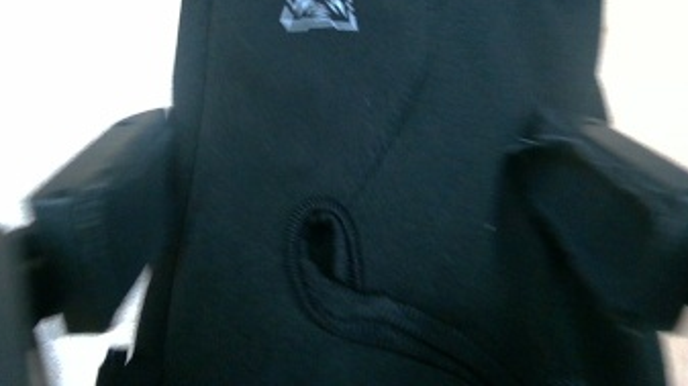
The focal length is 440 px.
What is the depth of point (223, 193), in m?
0.108
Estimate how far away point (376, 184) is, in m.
0.116
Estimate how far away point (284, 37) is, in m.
0.125
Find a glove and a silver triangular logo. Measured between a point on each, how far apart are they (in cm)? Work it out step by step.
Glove: pixel (376, 150), depth ≈ 11.9 cm
Silver triangular logo: pixel (321, 1), depth ≈ 12.7 cm
Gap across the image ≈ 4.5 cm
Depth gap = 12.7 - 11.9 = 0.8 cm
Total distance = sqrt(gap across the image^2 + depth gap^2) = sqrt(4.5^2 + 0.8^2) = 4.6 cm
